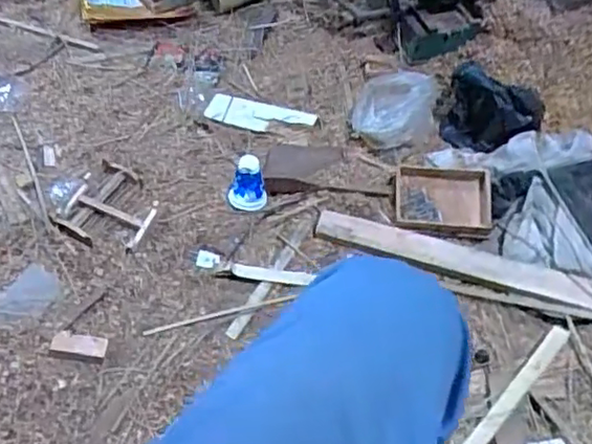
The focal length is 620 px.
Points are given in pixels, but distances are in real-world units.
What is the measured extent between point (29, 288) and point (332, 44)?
83.3cm

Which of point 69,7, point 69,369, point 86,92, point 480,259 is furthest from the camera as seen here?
point 69,7

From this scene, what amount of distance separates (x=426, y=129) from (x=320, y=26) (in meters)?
0.40

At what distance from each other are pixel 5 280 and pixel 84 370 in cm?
21.2

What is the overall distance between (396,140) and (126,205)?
514 mm

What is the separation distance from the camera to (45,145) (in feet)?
3.82

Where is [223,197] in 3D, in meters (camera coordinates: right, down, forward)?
(-0.131, -0.045, 1.107)

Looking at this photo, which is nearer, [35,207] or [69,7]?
[35,207]

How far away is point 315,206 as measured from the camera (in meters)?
1.11

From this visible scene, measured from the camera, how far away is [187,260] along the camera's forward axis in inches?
41.06

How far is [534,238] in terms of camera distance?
1.05 metres

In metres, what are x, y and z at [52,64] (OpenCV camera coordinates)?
(-0.525, -0.340, 1.286)

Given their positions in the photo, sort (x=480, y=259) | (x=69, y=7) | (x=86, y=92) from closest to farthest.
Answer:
1. (x=480, y=259)
2. (x=86, y=92)
3. (x=69, y=7)

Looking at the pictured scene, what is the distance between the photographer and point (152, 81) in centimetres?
130.2

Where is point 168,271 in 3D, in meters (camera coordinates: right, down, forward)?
(-0.215, 0.083, 1.031)

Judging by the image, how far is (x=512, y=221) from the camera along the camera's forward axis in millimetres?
1066

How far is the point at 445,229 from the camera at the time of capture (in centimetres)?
106.7

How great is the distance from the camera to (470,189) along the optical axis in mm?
1091

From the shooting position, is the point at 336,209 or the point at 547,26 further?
the point at 547,26

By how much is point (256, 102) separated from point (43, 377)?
66.0cm

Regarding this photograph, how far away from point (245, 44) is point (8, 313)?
758mm

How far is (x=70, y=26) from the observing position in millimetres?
1340

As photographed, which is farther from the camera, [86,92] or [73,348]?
[86,92]
